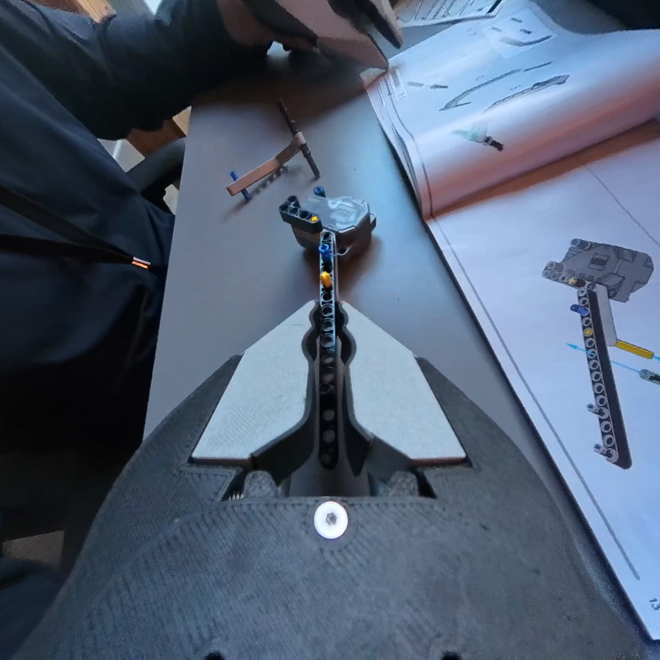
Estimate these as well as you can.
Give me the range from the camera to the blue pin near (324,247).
Somewhere near 0.143 m.
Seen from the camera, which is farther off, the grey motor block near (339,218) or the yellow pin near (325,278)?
the grey motor block
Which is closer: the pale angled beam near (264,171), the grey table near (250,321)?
The grey table is closer.
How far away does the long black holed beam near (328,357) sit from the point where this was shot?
Roughly 0.126 m.
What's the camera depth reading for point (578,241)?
Close to 0.143 m.
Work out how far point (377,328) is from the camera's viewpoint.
Close to 0.111 m.
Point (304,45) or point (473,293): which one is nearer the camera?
Looks like point (473,293).
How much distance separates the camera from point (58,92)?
About 0.326 m.
